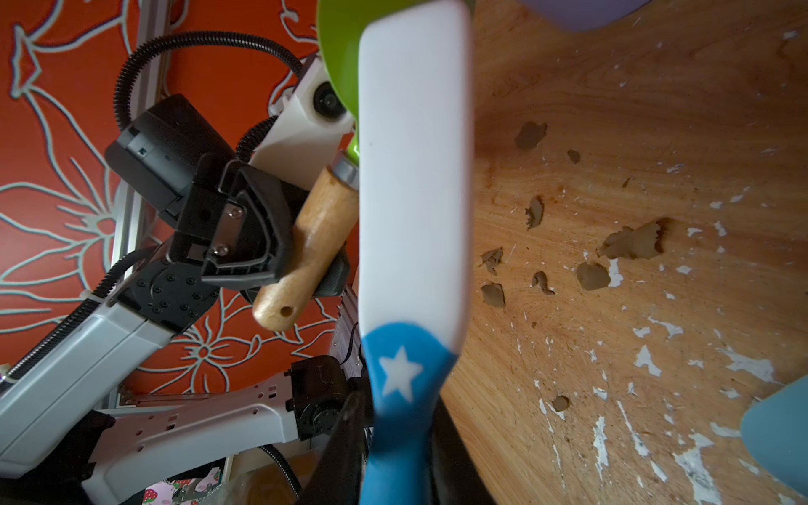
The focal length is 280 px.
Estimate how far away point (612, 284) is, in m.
0.21
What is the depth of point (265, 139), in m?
0.18
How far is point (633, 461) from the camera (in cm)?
17.9
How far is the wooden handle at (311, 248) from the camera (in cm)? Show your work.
Actual span ~ 7.6 cm
Opposite edges: (270, 330), (344, 184)
Span in the image = sqrt((344 - 270)**2 + (330 - 184)**2) = 164 px
Distance = focal length * actual span / span in the image = 280 * 7.6 / 164 = 13.0 cm
